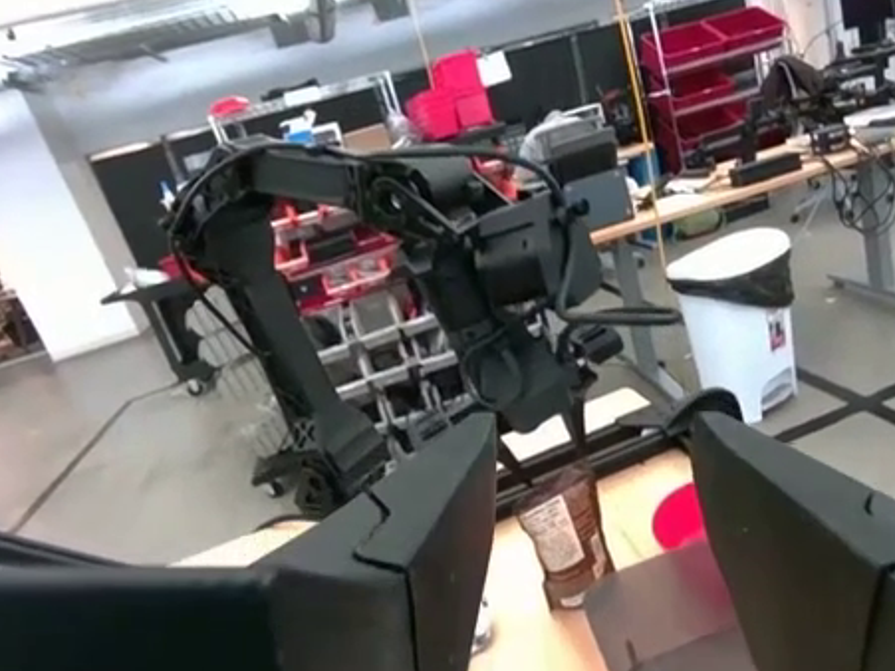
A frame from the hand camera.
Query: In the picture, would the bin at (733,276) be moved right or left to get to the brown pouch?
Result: Left.
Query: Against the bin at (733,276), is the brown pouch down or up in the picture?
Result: Down.
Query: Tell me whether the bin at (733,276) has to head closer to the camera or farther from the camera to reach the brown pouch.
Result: Closer.
